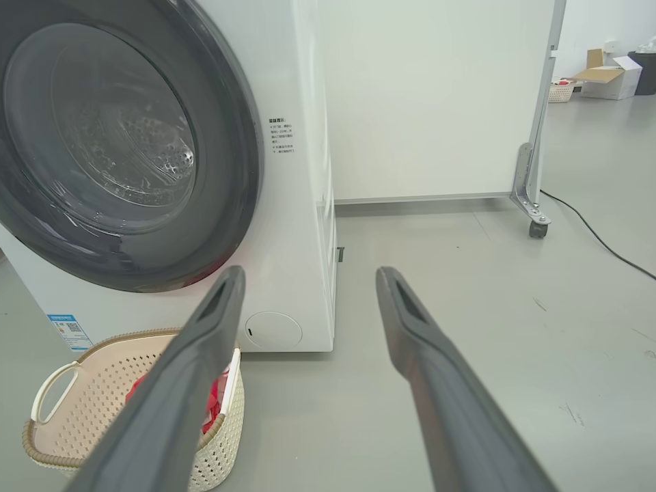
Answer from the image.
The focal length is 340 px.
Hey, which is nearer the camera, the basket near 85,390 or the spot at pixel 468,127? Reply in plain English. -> Measured from the camera, the closer of the basket near 85,390 and the spot at pixel 468,127 is the basket near 85,390.
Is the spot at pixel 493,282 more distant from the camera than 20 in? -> Yes
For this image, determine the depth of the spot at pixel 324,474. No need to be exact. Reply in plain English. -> Relative to the camera, the spot at pixel 324,474 sits at a depth of 0.47 m.
